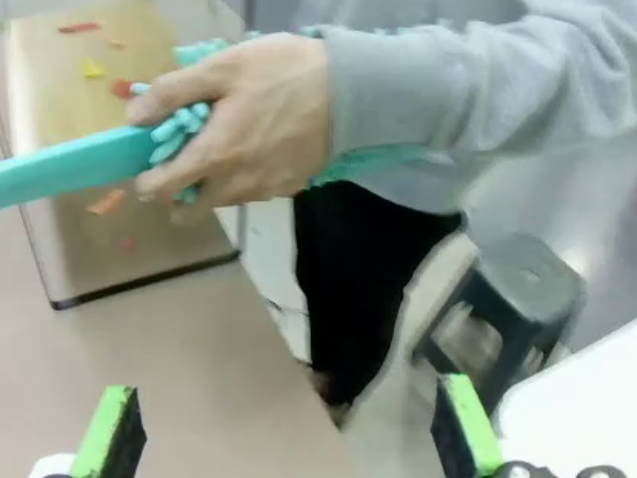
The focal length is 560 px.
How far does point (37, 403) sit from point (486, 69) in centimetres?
45.0

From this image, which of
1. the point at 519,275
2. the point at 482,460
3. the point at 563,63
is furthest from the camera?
the point at 519,275

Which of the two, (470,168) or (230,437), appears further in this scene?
(470,168)

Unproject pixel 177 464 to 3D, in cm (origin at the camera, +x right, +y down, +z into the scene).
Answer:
(-11.2, 18.6, 41.8)

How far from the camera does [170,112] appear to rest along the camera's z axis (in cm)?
31.1

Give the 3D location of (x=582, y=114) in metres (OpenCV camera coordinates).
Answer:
(0.196, -0.089, 0.371)

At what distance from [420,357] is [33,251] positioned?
116.7 cm

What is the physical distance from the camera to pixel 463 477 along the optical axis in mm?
109

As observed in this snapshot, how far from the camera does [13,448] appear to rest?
399 millimetres

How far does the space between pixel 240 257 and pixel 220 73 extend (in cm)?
31.5

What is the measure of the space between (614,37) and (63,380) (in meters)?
0.55

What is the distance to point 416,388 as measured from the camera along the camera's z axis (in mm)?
1467

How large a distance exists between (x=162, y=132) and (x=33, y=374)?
29.1cm

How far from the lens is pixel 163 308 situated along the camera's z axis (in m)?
0.53

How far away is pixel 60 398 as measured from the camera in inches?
17.40

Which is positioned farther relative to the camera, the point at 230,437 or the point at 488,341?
the point at 488,341

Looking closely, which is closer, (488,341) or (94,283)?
(94,283)

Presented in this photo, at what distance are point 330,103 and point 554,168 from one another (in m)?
2.26

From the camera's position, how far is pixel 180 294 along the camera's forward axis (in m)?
0.55

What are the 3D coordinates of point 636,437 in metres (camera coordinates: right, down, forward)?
(0.334, 0.204, 0.486)

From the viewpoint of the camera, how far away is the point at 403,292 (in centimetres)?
91.3

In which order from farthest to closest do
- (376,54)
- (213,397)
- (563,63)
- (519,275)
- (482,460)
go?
(519,275) → (213,397) → (563,63) → (376,54) → (482,460)

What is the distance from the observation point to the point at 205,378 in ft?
1.58
